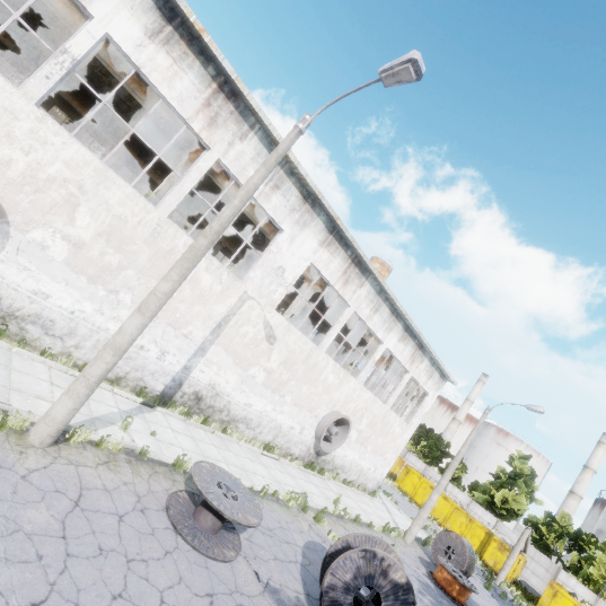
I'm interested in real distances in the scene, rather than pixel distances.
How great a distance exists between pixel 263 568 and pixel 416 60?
37.1 ft

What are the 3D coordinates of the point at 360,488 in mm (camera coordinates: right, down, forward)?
(3680, 11755, 23140)

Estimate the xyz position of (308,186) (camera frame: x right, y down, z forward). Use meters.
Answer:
(0.23, -4.54, 14.00)

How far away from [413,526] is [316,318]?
21.0 metres

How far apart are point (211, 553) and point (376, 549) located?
11.9 ft

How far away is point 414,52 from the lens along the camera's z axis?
674 cm

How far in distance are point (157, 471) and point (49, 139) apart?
349 inches

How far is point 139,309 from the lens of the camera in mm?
7513

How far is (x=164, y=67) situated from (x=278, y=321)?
9624 millimetres

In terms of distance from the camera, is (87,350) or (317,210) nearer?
(87,350)

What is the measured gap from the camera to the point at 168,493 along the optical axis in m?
8.66

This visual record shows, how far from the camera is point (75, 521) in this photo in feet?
19.9

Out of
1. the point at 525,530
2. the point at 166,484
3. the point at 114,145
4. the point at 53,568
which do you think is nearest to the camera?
the point at 53,568

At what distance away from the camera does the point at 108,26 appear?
9.18 m

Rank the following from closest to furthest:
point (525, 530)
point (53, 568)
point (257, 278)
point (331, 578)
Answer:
point (53, 568) < point (331, 578) < point (257, 278) < point (525, 530)

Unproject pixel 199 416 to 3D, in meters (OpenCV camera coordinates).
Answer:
(-4.01, 4.40, 14.11)

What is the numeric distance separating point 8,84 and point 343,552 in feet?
45.1

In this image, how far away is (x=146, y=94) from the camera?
41.2ft

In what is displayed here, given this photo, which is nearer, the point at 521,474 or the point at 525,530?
the point at 525,530

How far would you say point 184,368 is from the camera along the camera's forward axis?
536 inches

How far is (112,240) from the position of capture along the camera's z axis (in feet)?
35.5

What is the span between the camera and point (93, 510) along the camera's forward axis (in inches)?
259
